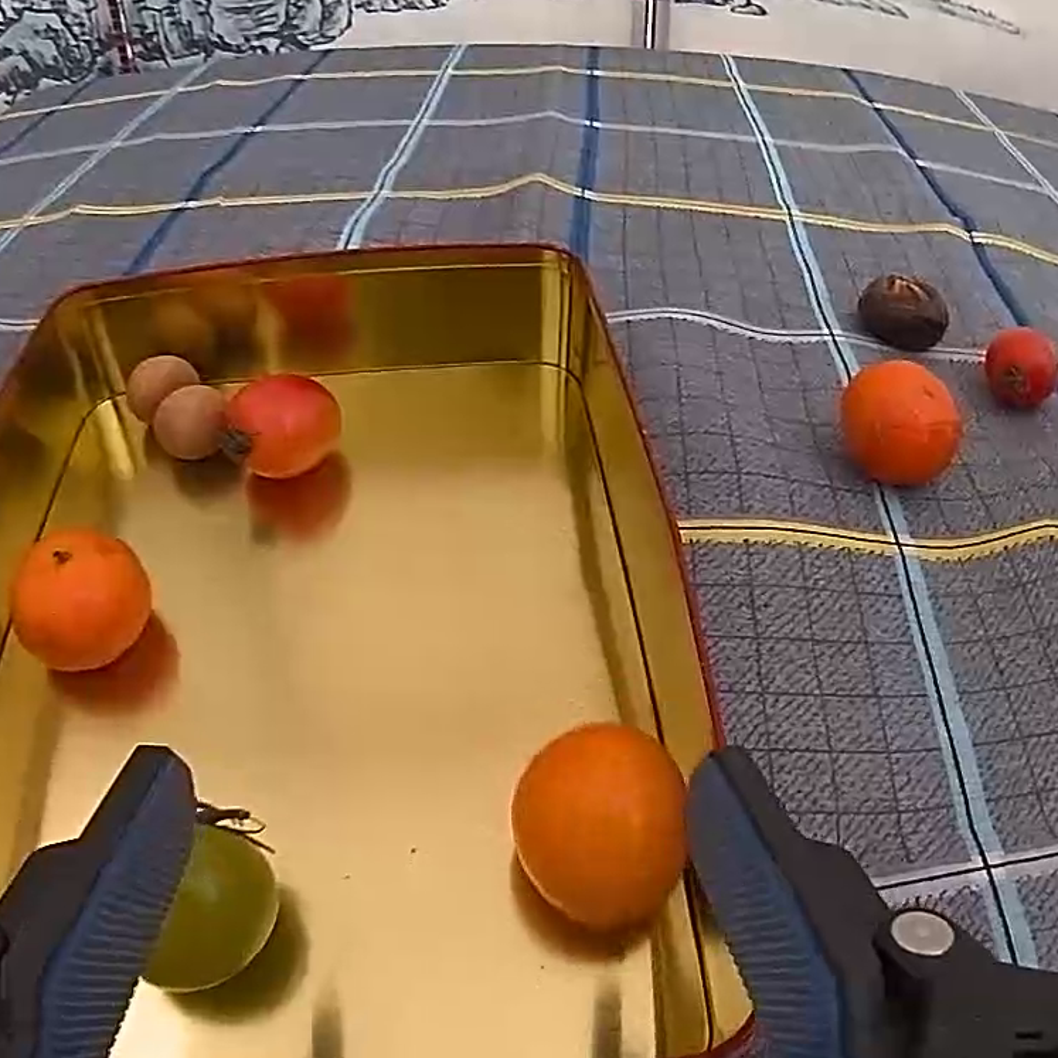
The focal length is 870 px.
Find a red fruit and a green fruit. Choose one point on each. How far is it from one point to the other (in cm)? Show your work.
Red fruit: at (279, 418), depth ≈ 25.0 cm
Green fruit: at (217, 929), depth ≈ 14.8 cm
Gap in the image plane ≈ 10.8 cm
Depth gap = 25.0 - 14.8 = 10.2 cm
Distance = sqrt(gap in the image plane^2 + depth gap^2) = sqrt(10.8^2 + 10.2^2) = 14.9 cm
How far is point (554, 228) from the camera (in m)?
0.368
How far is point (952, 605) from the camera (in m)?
0.222
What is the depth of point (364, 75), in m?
0.555
